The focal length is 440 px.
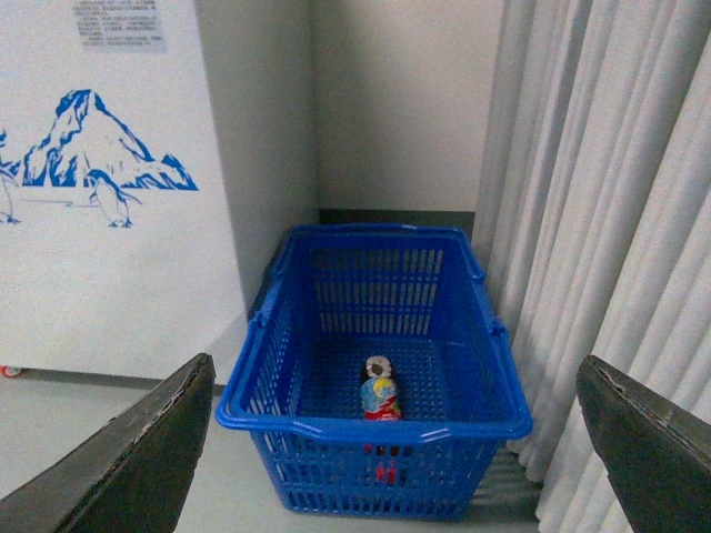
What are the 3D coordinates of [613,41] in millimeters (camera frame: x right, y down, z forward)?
(236, -211, 401)

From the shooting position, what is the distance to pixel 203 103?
18.99 inches

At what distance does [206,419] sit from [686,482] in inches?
3.49

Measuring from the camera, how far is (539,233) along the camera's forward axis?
60.9 centimetres

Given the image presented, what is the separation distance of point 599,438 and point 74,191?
624 mm

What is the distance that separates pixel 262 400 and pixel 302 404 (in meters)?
0.192

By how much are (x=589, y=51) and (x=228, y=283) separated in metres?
0.499

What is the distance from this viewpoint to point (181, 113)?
19.25 inches

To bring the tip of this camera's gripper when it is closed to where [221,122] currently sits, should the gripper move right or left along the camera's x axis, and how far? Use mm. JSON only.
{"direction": "left", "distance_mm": 164}

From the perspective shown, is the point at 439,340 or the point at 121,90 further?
the point at 439,340

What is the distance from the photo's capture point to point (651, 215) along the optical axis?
1.210 ft

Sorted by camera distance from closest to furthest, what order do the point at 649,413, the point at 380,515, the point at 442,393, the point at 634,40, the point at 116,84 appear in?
the point at 649,413
the point at 634,40
the point at 116,84
the point at 380,515
the point at 442,393

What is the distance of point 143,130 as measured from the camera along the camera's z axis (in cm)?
50.0

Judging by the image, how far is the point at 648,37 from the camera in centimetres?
35.6

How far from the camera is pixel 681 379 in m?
0.362

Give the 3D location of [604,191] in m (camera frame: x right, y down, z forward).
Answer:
(0.242, -0.078, 0.426)

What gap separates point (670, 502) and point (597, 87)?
0.461 m

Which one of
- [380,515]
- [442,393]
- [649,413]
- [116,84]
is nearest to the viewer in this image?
[649,413]

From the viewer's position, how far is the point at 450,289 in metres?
0.794

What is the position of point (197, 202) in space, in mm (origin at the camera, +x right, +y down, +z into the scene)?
(-196, -86, 546)

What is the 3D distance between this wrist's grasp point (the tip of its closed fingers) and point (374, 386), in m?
0.673

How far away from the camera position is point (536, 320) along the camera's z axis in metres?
0.601

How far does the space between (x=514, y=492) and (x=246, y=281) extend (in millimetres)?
492

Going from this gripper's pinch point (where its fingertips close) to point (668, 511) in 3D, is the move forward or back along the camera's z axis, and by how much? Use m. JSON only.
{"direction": "back", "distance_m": 0.026}

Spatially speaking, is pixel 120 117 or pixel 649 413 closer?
pixel 649 413

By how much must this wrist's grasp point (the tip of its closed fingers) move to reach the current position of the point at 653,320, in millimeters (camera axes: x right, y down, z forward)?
(252, 20, 283)

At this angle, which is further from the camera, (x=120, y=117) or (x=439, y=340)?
(x=439, y=340)
